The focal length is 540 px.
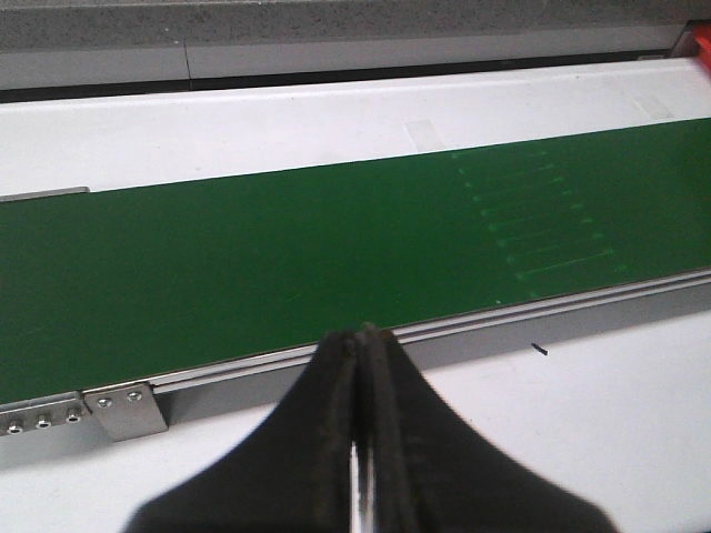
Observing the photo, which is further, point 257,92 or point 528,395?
point 257,92

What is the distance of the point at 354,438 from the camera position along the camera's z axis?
0.333 ft

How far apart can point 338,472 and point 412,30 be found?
55.6cm

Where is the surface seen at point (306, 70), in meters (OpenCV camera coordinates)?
(-0.054, -0.185, 0.590)

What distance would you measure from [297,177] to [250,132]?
15.2 centimetres

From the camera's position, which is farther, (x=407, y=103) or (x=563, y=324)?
(x=407, y=103)

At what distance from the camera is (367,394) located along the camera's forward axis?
3.98 inches

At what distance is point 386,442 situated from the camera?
78 mm

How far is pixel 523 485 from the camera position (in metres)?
0.07

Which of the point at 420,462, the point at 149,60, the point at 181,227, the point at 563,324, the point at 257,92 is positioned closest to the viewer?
the point at 420,462

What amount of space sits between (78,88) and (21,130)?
2.77 inches

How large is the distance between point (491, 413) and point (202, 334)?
0.20 m

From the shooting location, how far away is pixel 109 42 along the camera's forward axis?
50.6 centimetres

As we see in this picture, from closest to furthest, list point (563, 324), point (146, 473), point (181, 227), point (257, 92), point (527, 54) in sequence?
point (146, 473), point (181, 227), point (563, 324), point (257, 92), point (527, 54)

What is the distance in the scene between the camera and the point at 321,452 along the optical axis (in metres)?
0.07

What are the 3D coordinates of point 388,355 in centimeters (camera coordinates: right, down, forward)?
(0.6, 2.2, 10.5)

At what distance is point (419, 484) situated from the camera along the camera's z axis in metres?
0.07

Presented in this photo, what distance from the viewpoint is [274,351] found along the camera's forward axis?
319mm

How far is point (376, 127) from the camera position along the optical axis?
1.837 ft

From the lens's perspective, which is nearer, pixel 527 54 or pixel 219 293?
pixel 219 293

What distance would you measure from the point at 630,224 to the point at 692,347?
11.3cm

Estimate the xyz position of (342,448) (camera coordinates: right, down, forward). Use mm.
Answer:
(-2, 29, 78)

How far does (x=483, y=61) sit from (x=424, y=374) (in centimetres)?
39.9
